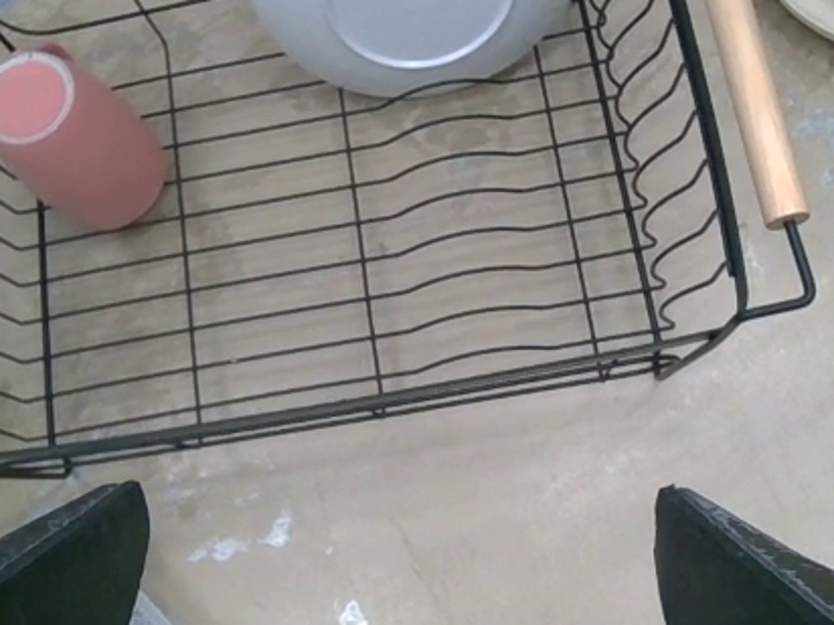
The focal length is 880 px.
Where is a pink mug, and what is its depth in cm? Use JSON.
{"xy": [73, 140], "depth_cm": 49.6}
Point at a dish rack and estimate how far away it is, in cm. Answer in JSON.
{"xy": [444, 249], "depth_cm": 57.2}
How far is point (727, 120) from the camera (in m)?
0.57
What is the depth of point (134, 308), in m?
0.59
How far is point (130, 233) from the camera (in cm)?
59.7
